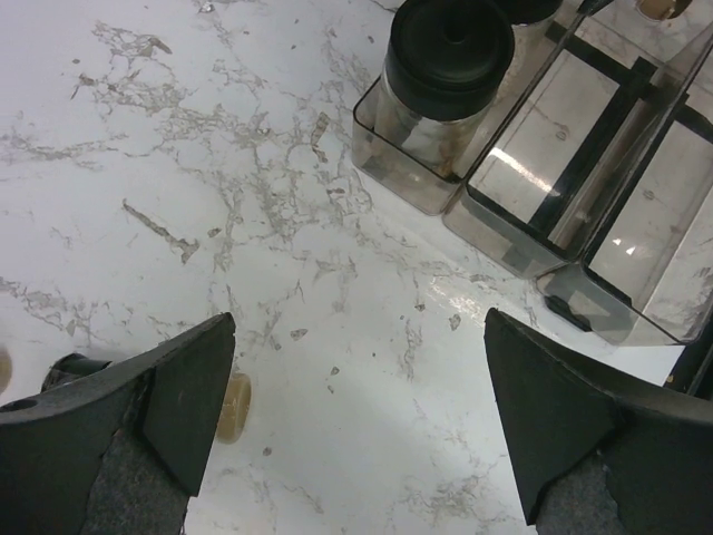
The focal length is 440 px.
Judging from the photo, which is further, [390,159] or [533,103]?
[533,103]

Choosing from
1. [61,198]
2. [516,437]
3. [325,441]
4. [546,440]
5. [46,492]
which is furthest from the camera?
[61,198]

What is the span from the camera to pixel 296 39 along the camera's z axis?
0.332 m

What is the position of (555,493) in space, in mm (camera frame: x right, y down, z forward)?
(42, 49, 95)

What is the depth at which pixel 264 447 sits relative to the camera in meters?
0.270

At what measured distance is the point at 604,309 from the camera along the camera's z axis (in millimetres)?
264

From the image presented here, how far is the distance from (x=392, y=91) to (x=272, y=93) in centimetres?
13.2

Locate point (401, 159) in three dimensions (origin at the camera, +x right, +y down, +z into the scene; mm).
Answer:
(23, -65, 259)

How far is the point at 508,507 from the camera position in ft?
0.891

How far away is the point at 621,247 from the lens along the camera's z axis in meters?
0.313

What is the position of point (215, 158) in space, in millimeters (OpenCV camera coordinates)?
(-104, -78, 308)

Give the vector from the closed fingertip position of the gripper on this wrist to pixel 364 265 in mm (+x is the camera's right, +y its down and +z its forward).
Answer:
(3, -21, 149)

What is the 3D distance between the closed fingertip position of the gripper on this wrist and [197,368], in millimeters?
54

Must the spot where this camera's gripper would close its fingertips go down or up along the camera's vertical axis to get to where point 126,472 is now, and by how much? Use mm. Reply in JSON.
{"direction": "down", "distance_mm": 20}

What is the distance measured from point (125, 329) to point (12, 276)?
0.083 meters

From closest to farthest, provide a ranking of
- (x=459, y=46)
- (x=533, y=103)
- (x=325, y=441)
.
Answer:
1. (x=459, y=46)
2. (x=325, y=441)
3. (x=533, y=103)

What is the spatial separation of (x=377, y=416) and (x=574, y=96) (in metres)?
0.281

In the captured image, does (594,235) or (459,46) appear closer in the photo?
(459,46)

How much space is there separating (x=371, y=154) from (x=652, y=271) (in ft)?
0.714

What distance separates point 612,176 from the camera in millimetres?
296

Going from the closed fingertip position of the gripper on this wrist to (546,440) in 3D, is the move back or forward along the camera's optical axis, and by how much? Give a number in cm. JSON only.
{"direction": "back", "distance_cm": 5.0}

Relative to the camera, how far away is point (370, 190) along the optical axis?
310mm

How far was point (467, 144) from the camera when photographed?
269 mm

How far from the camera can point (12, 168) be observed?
11.70 inches

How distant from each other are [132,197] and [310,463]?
21.3cm

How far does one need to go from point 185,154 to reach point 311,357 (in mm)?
167

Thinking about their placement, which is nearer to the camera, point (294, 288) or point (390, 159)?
point (390, 159)
